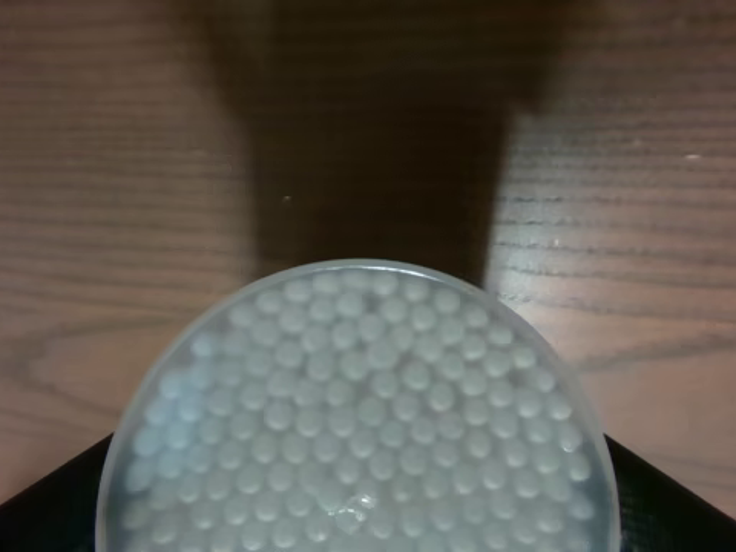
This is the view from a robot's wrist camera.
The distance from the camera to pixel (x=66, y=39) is 117 mm.
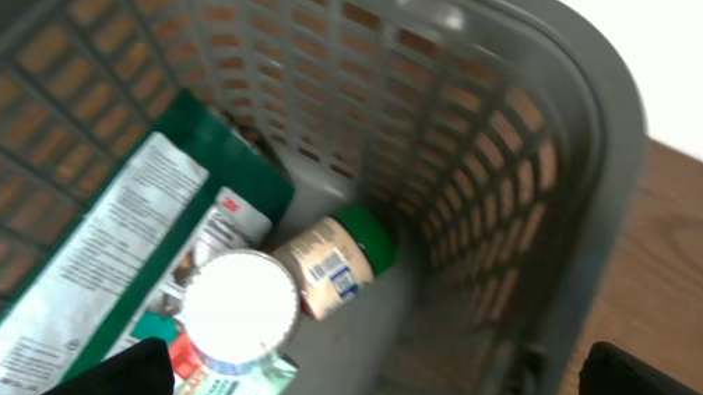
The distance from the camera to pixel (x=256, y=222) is 410 mm.
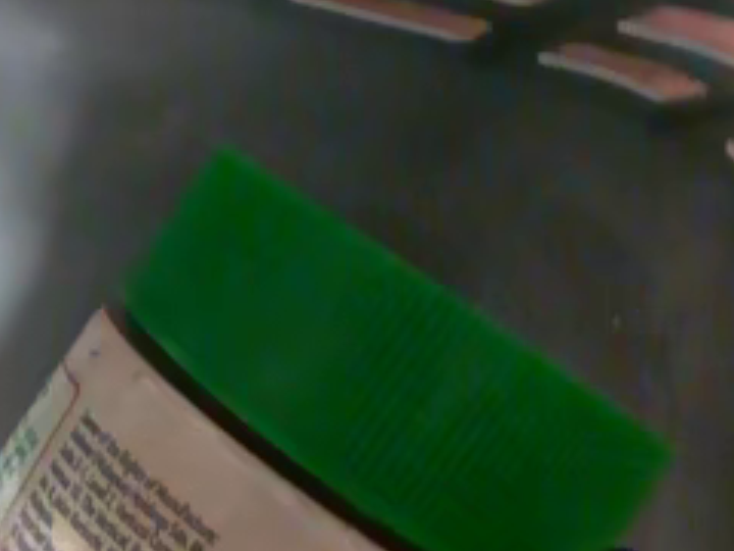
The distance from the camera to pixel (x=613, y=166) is 162 mm.
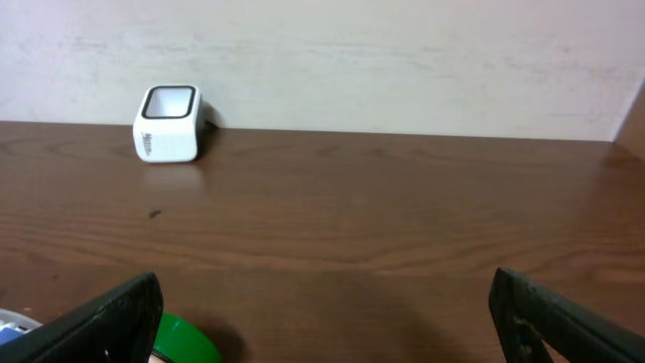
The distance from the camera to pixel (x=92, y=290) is 292 mm.
